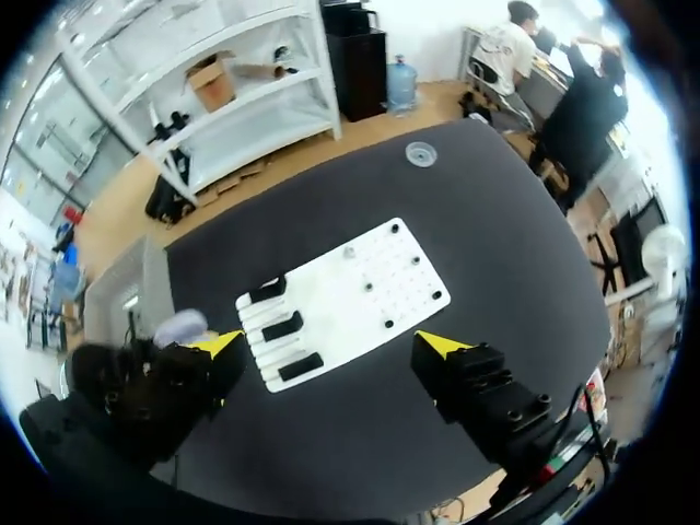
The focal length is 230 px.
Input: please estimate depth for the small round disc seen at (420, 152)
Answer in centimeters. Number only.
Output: 41.5
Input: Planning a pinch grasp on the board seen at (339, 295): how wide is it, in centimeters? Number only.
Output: 15.9
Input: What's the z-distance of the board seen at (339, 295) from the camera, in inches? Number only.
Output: 13.0
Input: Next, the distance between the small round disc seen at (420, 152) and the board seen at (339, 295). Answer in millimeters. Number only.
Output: 326
